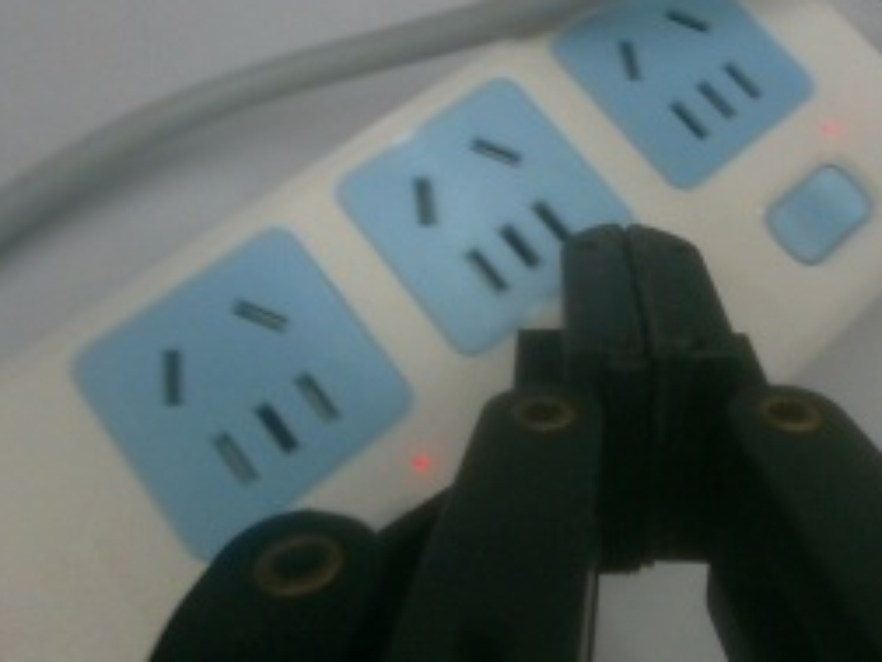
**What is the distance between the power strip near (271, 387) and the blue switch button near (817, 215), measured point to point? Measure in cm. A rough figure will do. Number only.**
9

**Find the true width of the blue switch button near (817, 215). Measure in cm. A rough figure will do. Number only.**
1

